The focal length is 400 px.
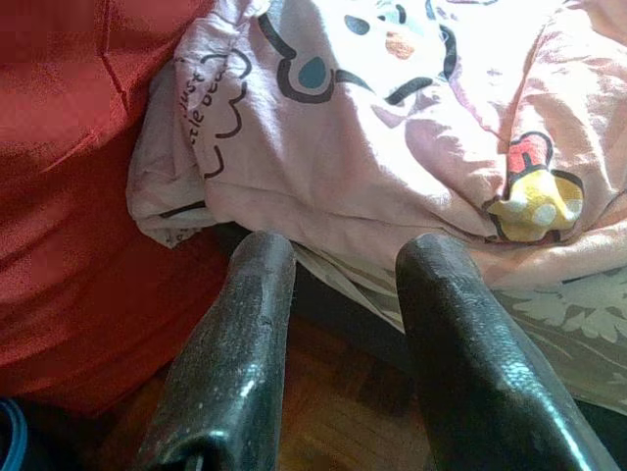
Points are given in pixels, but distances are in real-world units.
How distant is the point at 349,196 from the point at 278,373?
23.4 cm

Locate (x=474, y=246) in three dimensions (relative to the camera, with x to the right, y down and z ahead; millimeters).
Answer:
(108, 7, 266)

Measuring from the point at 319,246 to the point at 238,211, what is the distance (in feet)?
0.265

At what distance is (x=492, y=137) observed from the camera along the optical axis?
0.266m

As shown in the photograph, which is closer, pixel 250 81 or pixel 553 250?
pixel 553 250

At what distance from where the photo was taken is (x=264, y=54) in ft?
1.084

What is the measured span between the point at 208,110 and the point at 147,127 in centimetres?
11.6

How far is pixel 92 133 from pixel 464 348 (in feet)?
1.171

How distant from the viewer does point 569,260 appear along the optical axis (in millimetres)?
244

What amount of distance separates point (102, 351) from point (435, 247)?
52.5 centimetres

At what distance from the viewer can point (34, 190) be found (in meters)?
0.316

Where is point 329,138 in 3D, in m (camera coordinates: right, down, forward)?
(0.011, -0.072, 0.290)

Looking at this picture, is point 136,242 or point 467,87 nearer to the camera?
point 467,87

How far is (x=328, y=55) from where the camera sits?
0.298 metres

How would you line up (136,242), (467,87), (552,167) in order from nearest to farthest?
1. (552,167)
2. (467,87)
3. (136,242)

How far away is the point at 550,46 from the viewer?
294 mm

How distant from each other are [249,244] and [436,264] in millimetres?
44

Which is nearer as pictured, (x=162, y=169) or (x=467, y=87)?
(x=467, y=87)

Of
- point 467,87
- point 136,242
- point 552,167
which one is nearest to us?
point 552,167

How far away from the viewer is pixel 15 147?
0.260 meters

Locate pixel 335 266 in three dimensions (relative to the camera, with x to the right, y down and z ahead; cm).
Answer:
(2.1, 3.1, 40.4)

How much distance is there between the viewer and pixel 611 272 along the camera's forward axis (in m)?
0.266

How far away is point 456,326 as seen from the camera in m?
0.066
